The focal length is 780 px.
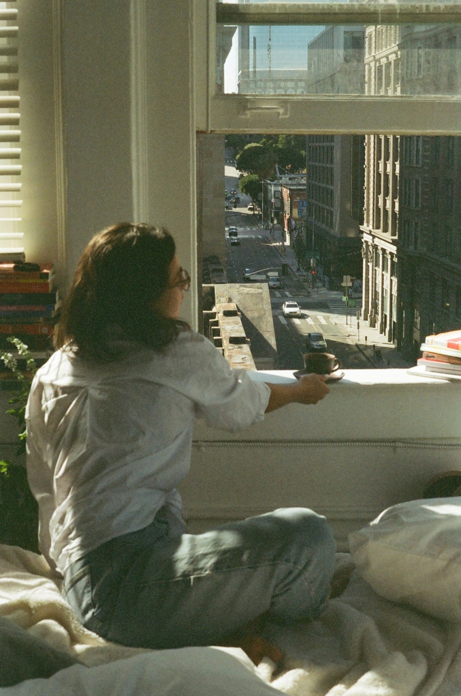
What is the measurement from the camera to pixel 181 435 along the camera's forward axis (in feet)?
5.72

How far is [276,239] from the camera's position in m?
2.60

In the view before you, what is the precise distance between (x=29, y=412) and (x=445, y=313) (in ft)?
4.74

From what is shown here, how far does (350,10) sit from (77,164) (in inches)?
39.5

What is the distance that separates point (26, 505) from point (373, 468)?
1.11 m

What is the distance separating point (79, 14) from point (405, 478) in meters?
1.77

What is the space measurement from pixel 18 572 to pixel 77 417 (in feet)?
1.77

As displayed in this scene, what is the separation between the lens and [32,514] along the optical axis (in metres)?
2.31

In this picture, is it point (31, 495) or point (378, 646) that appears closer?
point (378, 646)

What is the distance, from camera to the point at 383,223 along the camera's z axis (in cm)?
257

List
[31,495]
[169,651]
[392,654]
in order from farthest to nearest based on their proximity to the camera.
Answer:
[31,495]
[392,654]
[169,651]

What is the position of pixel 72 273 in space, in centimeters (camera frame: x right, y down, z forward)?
(-51, -24, 251)

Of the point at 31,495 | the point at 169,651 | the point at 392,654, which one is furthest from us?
the point at 31,495

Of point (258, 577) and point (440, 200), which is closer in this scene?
point (258, 577)

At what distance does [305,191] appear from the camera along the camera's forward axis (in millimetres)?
2592

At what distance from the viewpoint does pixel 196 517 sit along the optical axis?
8.55 ft

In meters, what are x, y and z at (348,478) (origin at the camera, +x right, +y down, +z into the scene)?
(0.39, 0.43, 2.58)

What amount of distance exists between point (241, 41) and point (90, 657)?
6.30 ft

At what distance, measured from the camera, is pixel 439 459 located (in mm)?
2557

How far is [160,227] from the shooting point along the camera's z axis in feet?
5.84

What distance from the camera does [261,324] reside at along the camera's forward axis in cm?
272

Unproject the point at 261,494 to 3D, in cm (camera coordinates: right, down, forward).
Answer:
(10, 49, 260)

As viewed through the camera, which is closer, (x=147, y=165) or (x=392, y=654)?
(x=392, y=654)
